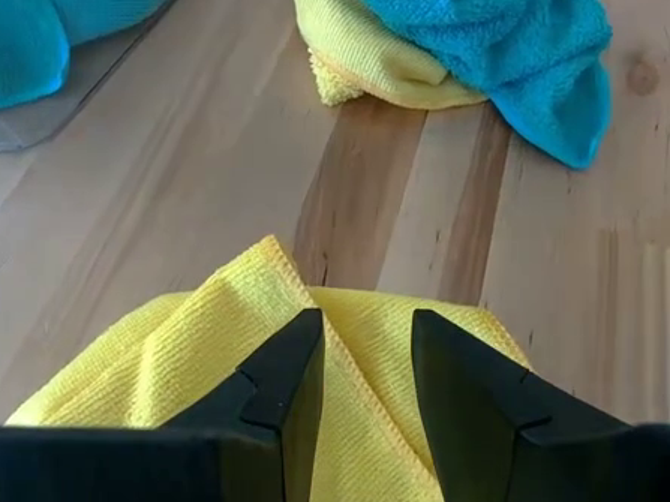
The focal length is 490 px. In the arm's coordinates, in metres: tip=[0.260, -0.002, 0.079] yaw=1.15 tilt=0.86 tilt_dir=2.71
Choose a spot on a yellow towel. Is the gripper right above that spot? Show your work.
Yellow towel: at (366, 60)
Going straight down, the gripper lands at: (356, 400)
Offset right in the image ≈ 0.009 m
Offset up in the image ≈ 0.156 m
Image right, in the arm's axes = (cos(yaw), sin(yaw)) = (cos(1.15), sin(1.15)) = (0.408, 0.913)
Image up, in the arm's axes = (-sin(yaw), cos(yaw)) = (-0.913, 0.408)
Move = offset right * image right + offset up * image up = 0.009 * (0.408, 0.913) + 0.156 * (-0.913, 0.408) = (-0.139, 0.072) m
New position = tip + move = (0.260, -0.002) + (-0.139, 0.072) = (0.121, 0.070) m
Distance to move = sqrt((-0.139)^2 + 0.072^2) = 0.157 m
Lined up (within 0.02 m)? 0.157 >= 0.02, so no
